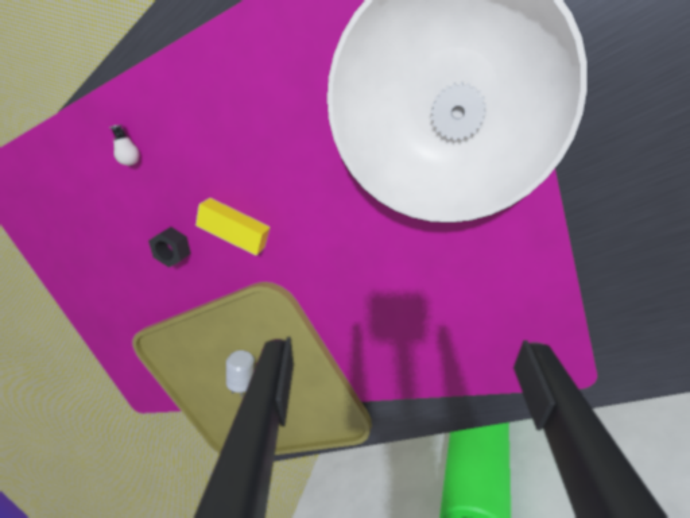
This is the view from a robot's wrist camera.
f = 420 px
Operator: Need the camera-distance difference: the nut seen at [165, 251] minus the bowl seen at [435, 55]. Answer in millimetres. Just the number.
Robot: 176
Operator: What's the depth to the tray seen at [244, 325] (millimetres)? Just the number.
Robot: 517
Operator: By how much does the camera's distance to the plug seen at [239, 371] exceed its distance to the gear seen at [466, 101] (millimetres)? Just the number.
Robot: 197
